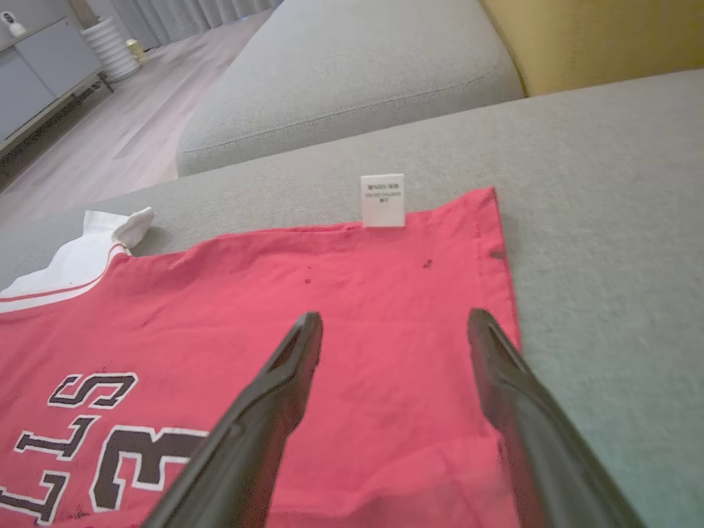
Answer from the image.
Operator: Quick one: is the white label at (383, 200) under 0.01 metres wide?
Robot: No.
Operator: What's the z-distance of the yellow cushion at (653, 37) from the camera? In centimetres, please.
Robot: It's roughly 36.9 centimetres from the lens.
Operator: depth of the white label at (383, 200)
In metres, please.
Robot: 0.223 metres.
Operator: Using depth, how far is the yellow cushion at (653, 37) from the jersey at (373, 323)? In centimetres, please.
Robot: It's about 44.5 centimetres.
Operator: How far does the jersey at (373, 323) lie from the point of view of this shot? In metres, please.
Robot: The depth is 0.189 metres.
